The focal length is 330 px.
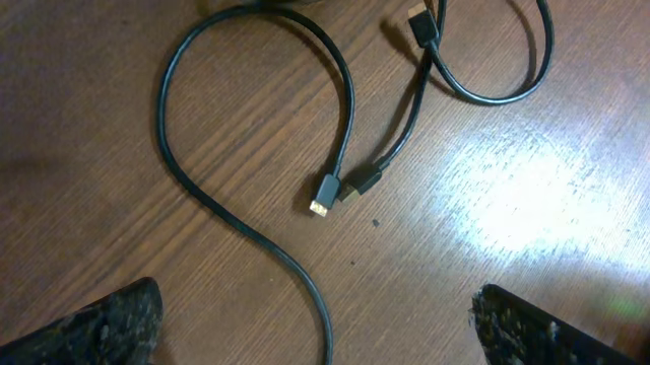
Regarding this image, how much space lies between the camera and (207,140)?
8.34 inches

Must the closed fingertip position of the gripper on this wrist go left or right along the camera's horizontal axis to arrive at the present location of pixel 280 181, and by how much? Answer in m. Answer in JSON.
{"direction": "left", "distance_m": 0.028}

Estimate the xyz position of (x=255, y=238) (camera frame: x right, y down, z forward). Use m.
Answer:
(-0.044, 0.035, 0.206)

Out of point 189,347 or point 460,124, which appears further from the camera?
point 460,124

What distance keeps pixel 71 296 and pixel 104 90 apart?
0.125 m

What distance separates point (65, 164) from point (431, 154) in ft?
0.773

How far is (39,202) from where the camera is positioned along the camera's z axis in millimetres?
191

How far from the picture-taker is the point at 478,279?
23.0 centimetres

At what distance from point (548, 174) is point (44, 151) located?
13.55 inches

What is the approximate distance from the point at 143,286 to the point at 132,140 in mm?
150

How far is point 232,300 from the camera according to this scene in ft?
0.662

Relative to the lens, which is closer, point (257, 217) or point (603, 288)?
point (257, 217)

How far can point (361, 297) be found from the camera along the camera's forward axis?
215 mm

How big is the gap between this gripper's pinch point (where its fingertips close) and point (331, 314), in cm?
12.6

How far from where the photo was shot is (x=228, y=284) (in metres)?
0.202

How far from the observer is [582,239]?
248 millimetres

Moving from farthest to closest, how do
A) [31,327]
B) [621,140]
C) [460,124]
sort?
[621,140]
[460,124]
[31,327]

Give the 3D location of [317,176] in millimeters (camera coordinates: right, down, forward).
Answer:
(-6, -4, 220)

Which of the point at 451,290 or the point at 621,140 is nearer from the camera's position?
the point at 451,290

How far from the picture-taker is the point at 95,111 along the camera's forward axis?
0.203 metres

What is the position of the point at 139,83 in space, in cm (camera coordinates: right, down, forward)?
(-11.9, -6.4, 21.0)

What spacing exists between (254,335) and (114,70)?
18.9cm

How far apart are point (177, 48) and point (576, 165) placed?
0.305m

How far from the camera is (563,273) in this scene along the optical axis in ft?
0.793

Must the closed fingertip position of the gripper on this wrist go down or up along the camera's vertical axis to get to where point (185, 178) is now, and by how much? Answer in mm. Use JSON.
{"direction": "up", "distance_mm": 36}

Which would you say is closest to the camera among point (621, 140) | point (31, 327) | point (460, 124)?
point (31, 327)

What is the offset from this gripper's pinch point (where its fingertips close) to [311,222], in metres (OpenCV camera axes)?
(-0.008, -0.008, 0.121)
